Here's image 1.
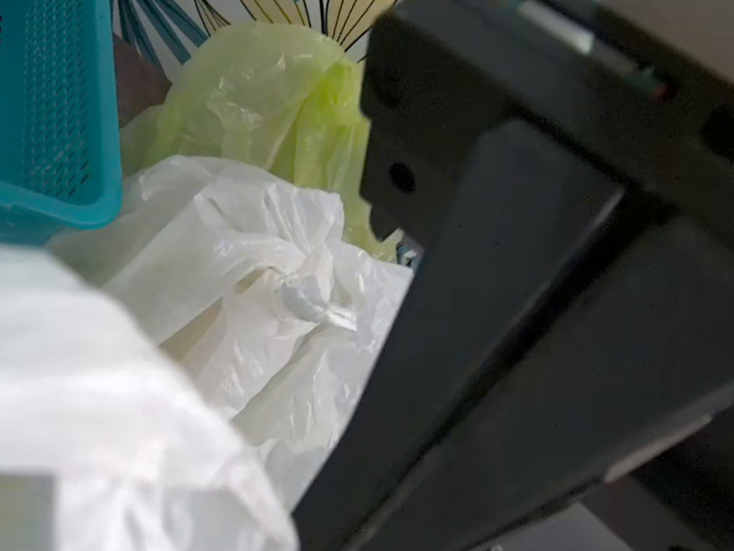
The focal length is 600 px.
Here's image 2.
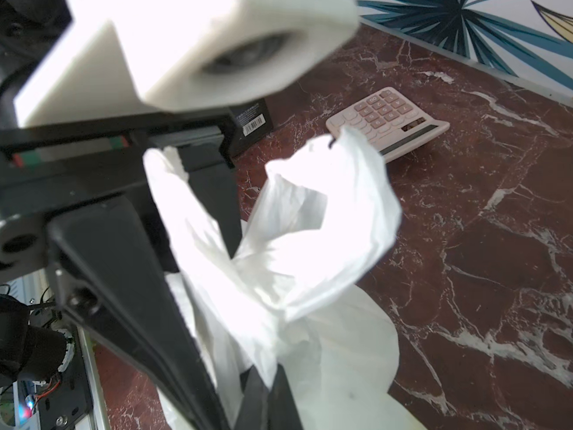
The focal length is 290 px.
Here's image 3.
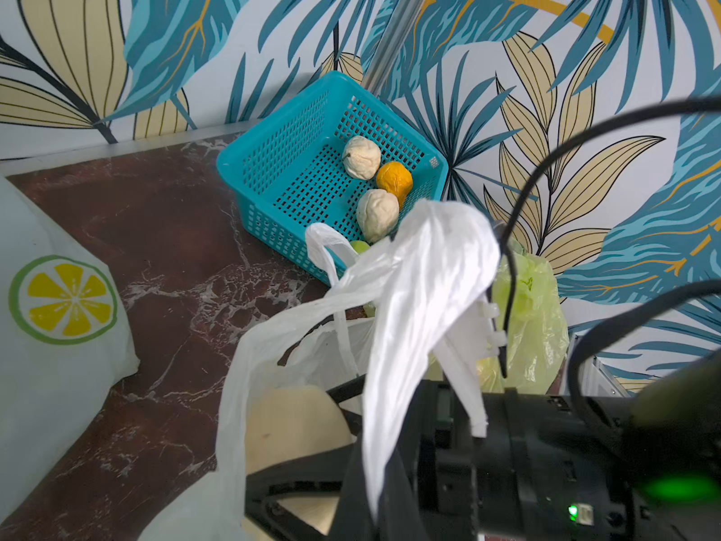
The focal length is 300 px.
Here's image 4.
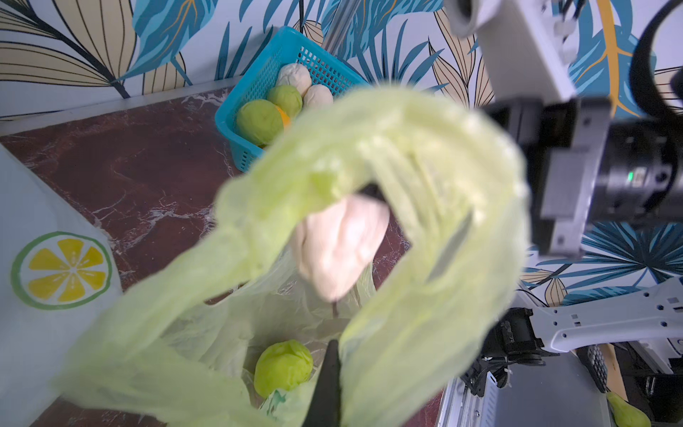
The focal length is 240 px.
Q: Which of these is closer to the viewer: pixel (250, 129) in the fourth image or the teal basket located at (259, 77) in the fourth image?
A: Pixel (250, 129) in the fourth image.
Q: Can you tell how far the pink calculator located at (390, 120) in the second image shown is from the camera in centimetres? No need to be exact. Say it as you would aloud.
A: Forty-five centimetres.
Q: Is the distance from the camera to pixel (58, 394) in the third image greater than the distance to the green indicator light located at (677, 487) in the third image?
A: Yes.
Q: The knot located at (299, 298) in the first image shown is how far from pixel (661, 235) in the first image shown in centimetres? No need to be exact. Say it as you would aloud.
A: Twenty-seven centimetres.
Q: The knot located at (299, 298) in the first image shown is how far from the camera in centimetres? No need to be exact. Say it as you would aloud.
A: Thirty-four centimetres.
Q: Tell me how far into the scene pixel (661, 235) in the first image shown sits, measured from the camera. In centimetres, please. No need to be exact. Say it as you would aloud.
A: Eight centimetres.
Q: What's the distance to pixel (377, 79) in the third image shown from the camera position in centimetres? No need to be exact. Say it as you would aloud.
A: Seventy-one centimetres.
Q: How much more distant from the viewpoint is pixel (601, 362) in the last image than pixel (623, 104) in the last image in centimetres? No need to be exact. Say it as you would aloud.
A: Twenty-seven centimetres.
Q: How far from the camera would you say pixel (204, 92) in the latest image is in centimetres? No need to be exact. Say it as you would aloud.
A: Forty-seven centimetres.
